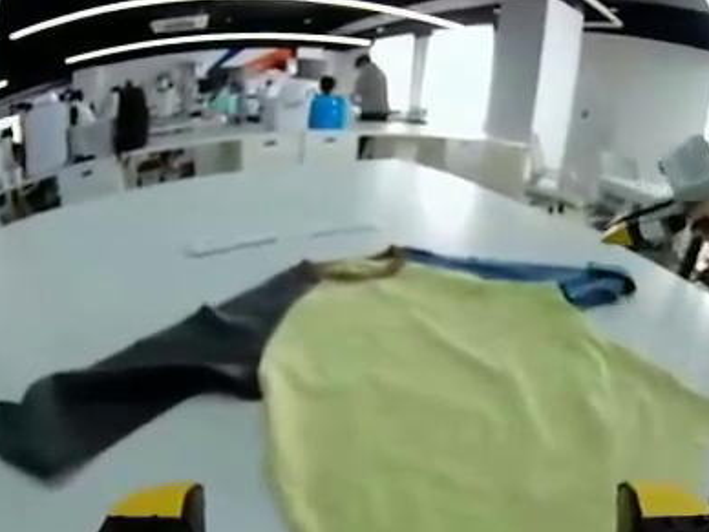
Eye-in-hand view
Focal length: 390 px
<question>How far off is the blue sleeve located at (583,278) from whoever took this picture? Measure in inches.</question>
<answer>18</answer>
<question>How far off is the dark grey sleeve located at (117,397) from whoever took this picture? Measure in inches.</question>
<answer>10</answer>
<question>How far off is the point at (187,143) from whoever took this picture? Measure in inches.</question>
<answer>86</answer>
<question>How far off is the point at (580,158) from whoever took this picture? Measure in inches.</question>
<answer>171</answer>
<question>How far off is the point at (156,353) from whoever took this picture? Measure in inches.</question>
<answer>12</answer>
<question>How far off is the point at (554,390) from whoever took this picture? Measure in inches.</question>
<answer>10</answer>
